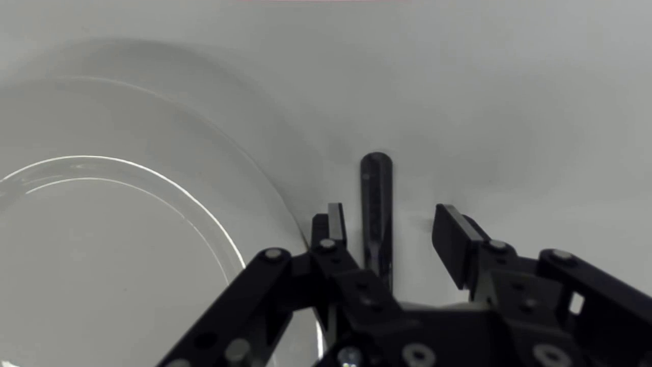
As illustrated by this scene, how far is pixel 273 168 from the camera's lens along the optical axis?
0.18 m

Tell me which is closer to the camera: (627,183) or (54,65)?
(627,183)

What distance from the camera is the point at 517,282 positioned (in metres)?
0.10

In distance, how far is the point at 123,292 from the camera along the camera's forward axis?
0.595ft

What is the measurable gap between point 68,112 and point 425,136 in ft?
0.61

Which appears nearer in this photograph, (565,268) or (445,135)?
(565,268)

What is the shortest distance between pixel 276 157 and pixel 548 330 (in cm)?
13.2

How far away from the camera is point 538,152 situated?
16.6cm

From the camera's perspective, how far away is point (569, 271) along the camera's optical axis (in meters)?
0.11

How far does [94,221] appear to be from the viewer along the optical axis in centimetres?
18.3

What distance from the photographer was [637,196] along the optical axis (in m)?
0.16

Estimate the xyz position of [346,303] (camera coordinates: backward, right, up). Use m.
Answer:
(-0.088, 0.006, -0.030)

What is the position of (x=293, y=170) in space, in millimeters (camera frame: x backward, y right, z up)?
(-177, -14, 6)

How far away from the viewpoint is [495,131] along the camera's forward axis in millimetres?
168

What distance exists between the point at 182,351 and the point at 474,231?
0.354 feet

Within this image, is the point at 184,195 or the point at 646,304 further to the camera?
the point at 184,195

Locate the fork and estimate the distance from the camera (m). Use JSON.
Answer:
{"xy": [377, 204], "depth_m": 0.173}

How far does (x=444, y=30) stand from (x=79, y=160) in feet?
0.65
